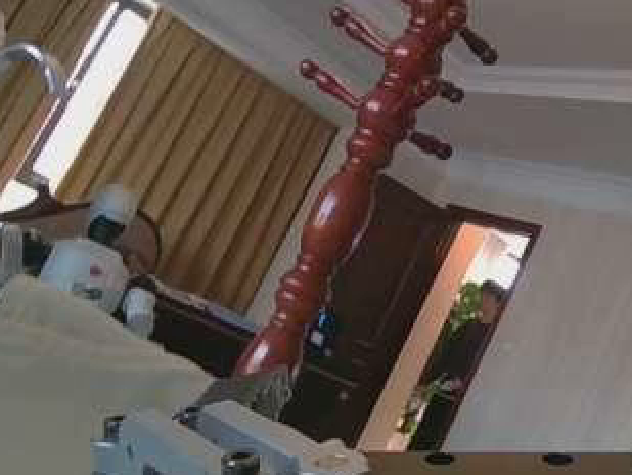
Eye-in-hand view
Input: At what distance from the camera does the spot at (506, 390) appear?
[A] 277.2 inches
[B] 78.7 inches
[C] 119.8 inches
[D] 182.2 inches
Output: D
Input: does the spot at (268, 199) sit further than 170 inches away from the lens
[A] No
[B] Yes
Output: B
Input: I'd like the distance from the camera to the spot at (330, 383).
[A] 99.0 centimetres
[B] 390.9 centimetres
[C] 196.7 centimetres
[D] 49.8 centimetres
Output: B
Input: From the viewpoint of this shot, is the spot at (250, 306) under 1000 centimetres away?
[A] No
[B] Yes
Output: B
